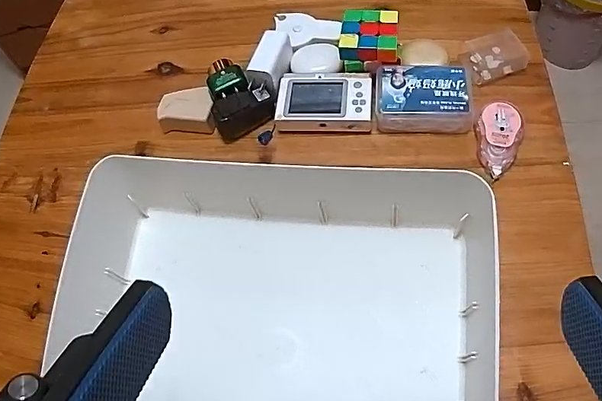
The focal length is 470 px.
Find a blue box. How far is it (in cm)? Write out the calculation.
Position in the image: (426, 97)
Edge pixels: (376, 98), (472, 98)
Apparent size = 472 - 376 = 96 px
Real size ≈ 8.6 cm
Distance = focal length × real size / apparent size = 470 × 8.6 / 96 = 42.1 cm
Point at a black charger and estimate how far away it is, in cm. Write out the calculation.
Position in the image: (243, 109)
Edge pixels: (212, 102), (275, 94)
Apparent size = √((275 - 212)² + (102 - 94)²) = 64 px
Real size ≈ 6.0 cm
Distance = focal length × real size / apparent size = 470 × 6.0 / 64 = 44.1 cm
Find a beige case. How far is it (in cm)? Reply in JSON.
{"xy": [187, 112], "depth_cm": 42.9}
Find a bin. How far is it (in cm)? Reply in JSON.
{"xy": [586, 2], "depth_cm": 103.2}
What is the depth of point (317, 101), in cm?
42.9
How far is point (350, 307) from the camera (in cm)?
35.5
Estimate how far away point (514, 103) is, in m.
0.451
